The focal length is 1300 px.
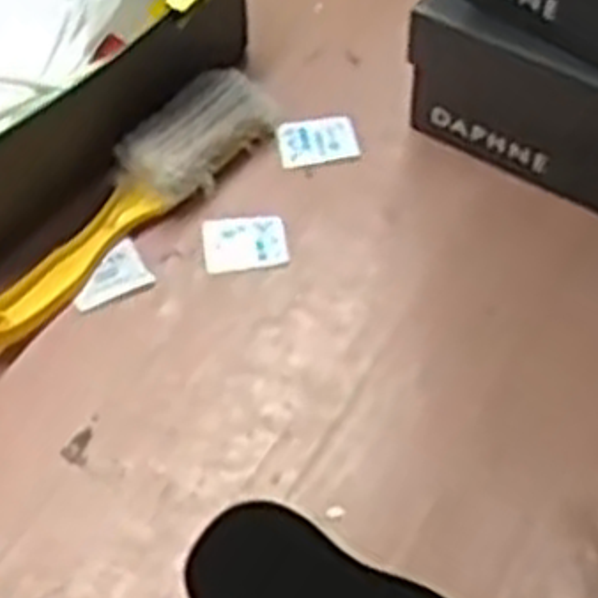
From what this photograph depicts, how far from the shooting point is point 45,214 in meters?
0.707

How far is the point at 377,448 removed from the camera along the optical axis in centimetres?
65.5

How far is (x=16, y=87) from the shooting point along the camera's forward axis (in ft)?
2.510

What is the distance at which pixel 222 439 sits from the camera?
0.654 metres

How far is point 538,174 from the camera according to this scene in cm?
73.9

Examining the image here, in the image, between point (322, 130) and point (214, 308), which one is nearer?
point (214, 308)

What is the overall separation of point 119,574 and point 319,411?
0.428 feet

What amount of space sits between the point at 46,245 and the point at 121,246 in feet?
0.136

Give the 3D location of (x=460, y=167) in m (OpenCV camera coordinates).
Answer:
(0.092, -0.076, 0.753)

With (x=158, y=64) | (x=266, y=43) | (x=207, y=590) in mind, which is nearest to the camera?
(x=207, y=590)

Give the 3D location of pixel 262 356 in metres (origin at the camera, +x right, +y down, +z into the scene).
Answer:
(-0.019, 0.030, 0.684)

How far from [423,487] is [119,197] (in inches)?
9.11

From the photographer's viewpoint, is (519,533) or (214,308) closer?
(519,533)

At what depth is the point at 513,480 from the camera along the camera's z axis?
0.647 metres

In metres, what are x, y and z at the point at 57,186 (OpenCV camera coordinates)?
(-0.133, -0.062, 0.704)

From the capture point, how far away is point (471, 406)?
2.218ft

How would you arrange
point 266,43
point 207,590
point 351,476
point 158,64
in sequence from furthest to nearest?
point 266,43 > point 158,64 > point 351,476 > point 207,590

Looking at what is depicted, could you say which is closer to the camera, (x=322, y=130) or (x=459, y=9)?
(x=459, y=9)

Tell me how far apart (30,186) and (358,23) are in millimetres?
234

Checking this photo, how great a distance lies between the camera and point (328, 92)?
812 millimetres

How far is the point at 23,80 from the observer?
770 mm

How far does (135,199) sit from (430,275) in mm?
168

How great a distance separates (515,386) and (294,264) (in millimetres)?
132
